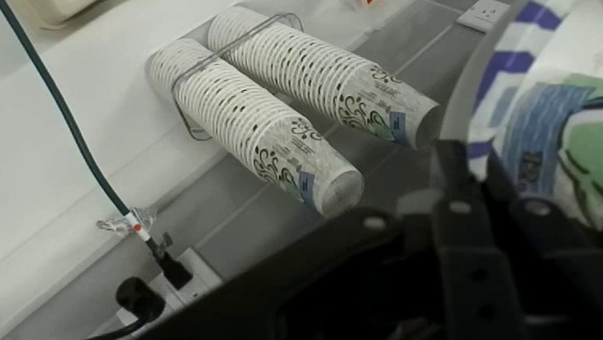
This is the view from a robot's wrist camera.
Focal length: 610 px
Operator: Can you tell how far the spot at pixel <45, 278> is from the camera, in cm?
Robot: 84.4 centimeters
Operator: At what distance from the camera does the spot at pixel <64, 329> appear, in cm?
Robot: 79.1 centimeters
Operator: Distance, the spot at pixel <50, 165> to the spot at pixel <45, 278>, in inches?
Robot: 5.9 inches
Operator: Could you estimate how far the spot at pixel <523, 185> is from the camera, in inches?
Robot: 7.1 inches
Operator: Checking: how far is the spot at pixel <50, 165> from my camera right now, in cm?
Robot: 85.6 centimeters
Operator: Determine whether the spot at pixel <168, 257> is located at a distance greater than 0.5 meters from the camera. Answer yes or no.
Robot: yes
